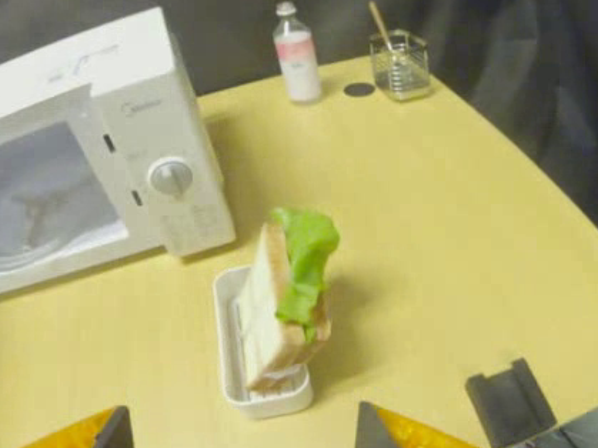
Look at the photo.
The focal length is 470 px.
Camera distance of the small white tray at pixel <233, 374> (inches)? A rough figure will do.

15 in.

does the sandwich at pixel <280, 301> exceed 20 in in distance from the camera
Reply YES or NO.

NO.

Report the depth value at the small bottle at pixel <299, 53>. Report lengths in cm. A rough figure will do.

66 cm.

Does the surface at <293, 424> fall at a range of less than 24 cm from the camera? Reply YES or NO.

NO.

